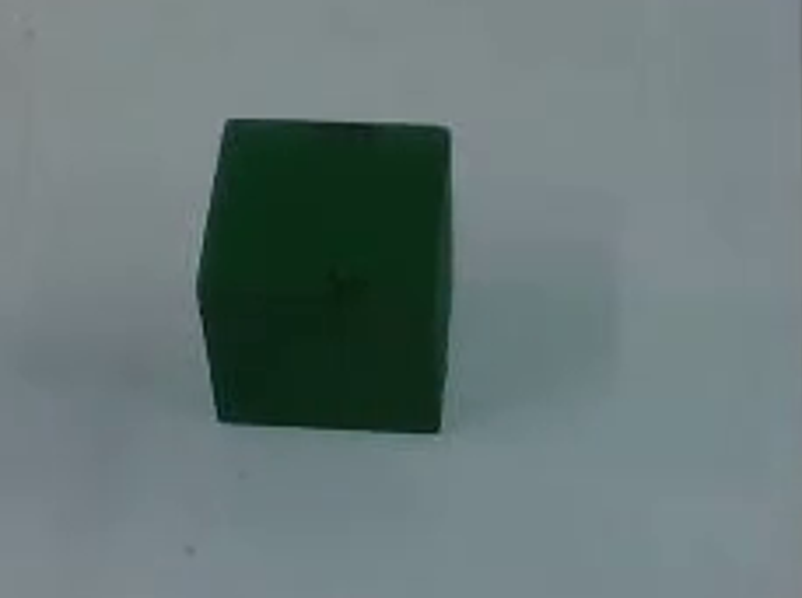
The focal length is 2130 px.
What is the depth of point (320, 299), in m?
0.426
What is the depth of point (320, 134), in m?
0.450
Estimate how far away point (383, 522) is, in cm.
44.9
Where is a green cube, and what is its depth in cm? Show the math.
Location: (330, 215)
Edge pixels: (319, 426), (328, 125)
Span in the image = √((328 − 319)² + (426 − 125)²) = 301 px
Physical span ≈ 6.5 cm
Distance from the camera = focal length × physical span ÷ span in the image = 2130 × 6.5 ÷ 301 = 46.0 cm
